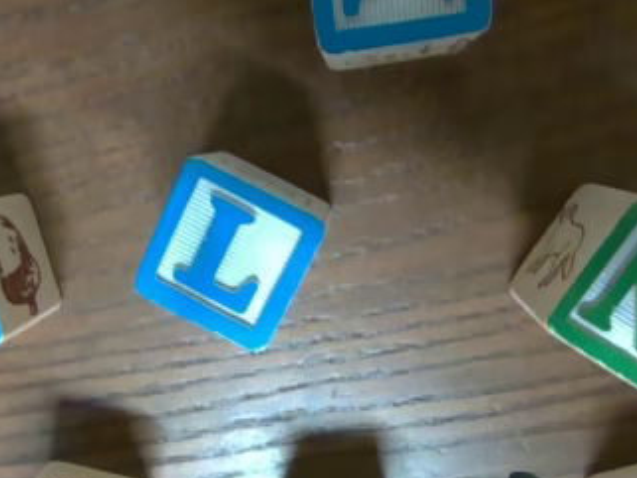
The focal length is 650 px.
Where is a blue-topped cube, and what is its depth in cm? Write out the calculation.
Location: (235, 240)
Opposite edges: (163, 214), (300, 282)
Size in the image = √((300 - 163)² + (282 - 214)²) = 153 px
True size ≈ 3.0 cm
Distance = focal length · true size / size in the image = 650 · 3.0 / 153 = 12.7 cm
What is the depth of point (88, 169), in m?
0.156
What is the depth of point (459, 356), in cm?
15.7
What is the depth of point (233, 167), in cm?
13.1
